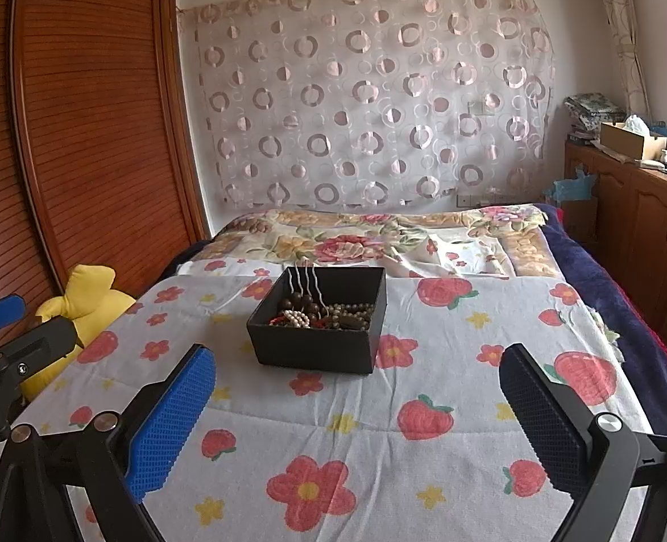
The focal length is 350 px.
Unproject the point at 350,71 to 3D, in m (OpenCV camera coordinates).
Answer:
(0.087, -1.190, 1.852)

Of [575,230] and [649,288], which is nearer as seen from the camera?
[649,288]

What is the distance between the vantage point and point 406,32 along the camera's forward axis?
167.5cm

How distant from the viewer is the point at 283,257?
1.25 metres

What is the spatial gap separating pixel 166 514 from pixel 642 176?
5.982 ft

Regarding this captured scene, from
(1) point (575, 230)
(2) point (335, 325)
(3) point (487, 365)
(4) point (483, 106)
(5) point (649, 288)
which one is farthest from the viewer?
(4) point (483, 106)

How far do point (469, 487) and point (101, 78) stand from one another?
131.9 cm

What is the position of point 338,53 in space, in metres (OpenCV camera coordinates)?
(0.008, -1.294, 1.808)

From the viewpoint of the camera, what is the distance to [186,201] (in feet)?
4.60

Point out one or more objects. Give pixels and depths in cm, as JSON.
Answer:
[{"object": "white blanket", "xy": [359, 435], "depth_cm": 27.8}, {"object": "jewelry", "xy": [325, 311], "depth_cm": 42.4}]

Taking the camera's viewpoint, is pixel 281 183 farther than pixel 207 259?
Yes

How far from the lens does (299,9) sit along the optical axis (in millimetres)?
1701

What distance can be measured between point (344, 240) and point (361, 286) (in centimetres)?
92.2

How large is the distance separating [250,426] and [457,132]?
6.766ft

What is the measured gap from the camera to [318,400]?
0.32 meters

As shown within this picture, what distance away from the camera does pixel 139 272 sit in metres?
1.12

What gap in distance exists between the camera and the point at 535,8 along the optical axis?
4.614ft

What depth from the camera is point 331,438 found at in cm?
27.9
